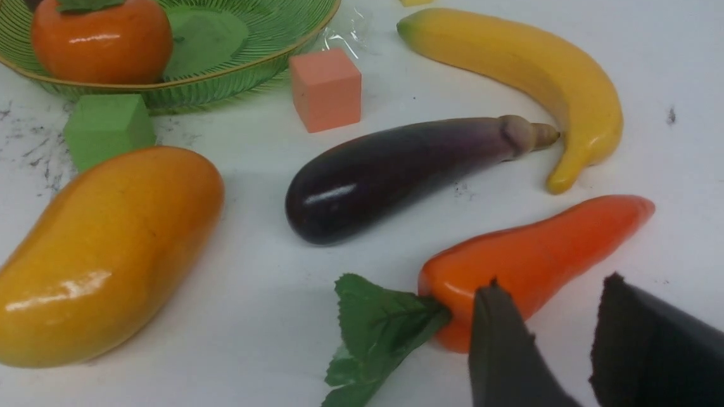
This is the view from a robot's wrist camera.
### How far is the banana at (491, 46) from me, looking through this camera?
about 37.2 cm

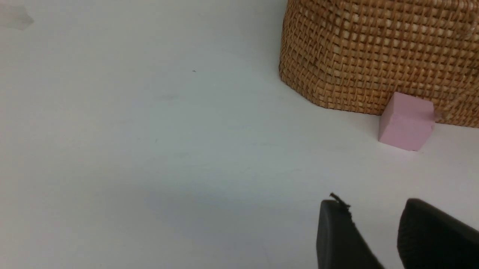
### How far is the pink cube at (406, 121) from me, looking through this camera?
about 28.4 cm

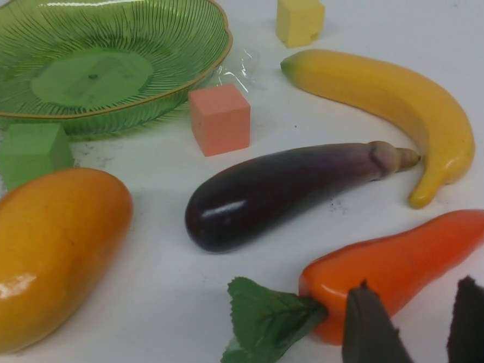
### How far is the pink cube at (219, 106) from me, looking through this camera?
about 33.5 cm

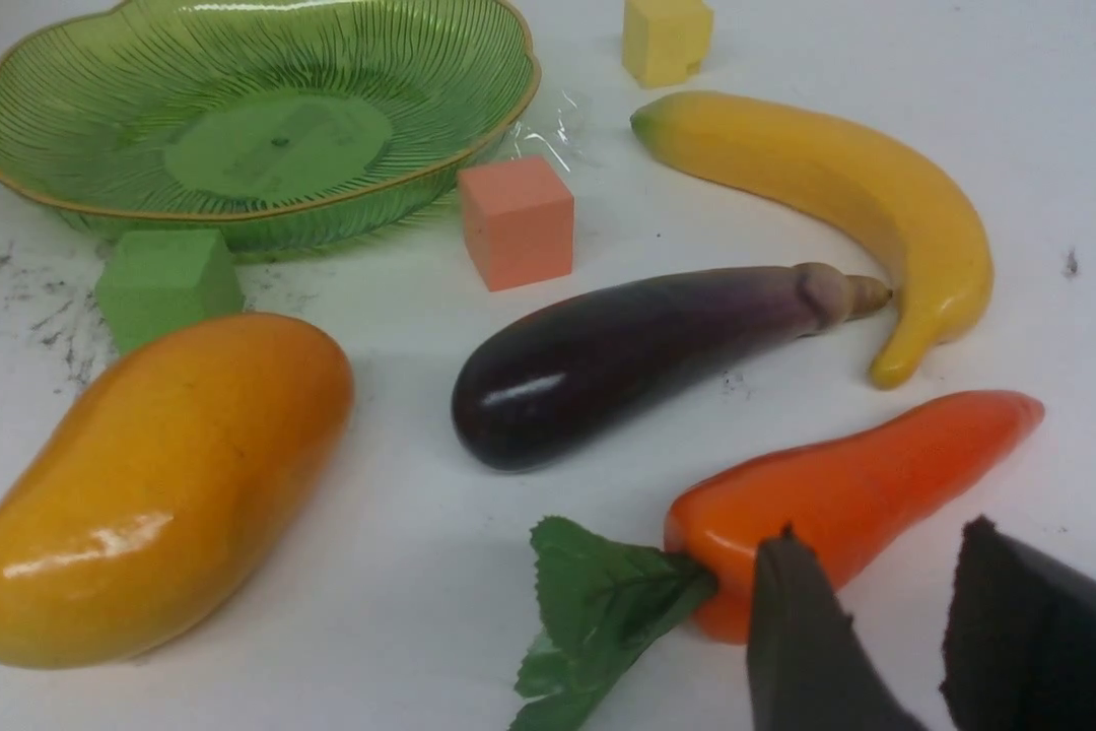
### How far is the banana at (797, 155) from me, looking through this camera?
about 36.8 cm

